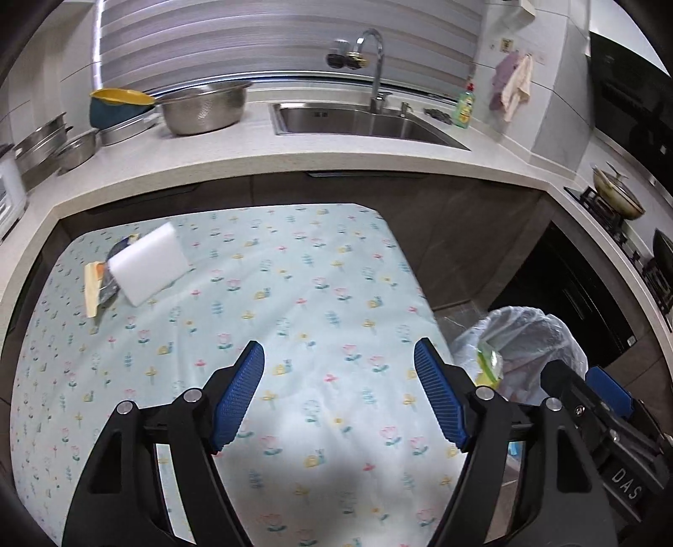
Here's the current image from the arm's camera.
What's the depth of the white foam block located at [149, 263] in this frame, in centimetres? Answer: ~25.7 cm.
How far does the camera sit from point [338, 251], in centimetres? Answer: ~36.8 cm.
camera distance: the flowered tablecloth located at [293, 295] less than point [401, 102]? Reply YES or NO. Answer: YES.
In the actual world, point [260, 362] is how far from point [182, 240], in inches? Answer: ~13.2 in.
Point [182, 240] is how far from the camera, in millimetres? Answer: ~355 mm.
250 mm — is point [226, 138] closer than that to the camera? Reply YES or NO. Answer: NO.
